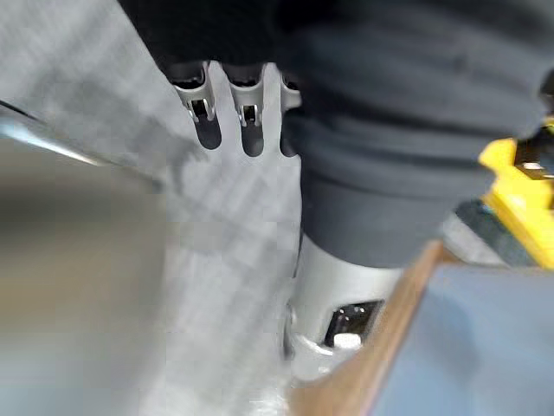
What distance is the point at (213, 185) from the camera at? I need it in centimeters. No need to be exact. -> 49 cm
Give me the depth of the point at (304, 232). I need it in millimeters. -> 102 mm
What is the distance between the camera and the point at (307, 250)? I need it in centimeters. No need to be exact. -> 10 cm
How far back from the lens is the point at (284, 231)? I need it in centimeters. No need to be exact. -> 54 cm
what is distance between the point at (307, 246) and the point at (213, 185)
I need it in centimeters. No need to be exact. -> 42 cm
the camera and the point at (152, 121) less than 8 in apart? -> No
